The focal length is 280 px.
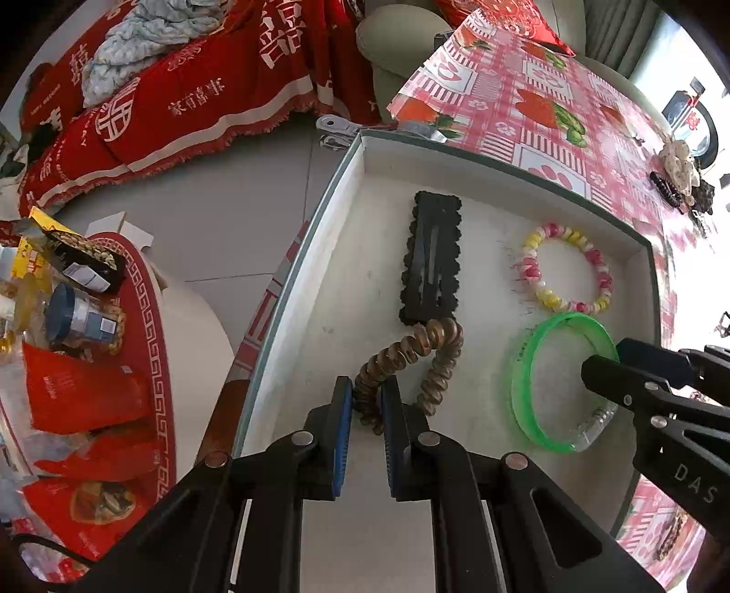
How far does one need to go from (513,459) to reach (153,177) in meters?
1.425

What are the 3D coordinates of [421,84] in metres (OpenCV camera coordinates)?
(0.048, -0.205, 0.190)

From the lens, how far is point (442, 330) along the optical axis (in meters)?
0.113

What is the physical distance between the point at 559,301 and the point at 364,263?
0.113 m

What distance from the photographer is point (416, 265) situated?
139 mm

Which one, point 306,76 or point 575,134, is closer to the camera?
point 575,134

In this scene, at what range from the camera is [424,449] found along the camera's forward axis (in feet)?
0.246

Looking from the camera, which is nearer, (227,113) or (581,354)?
(581,354)

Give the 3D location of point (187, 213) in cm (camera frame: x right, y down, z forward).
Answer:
(-64.8, -35.4, 81.3)

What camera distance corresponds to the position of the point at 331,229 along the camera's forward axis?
0.146 meters

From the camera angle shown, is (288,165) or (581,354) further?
(288,165)

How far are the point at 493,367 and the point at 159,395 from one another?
0.443 meters

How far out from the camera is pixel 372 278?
0.479 ft

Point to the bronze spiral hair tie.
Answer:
[411,361]

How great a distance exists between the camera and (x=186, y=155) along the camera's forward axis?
0.775m

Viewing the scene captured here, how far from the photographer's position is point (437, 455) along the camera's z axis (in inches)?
2.81

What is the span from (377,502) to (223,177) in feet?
3.480

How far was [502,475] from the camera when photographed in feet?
0.208
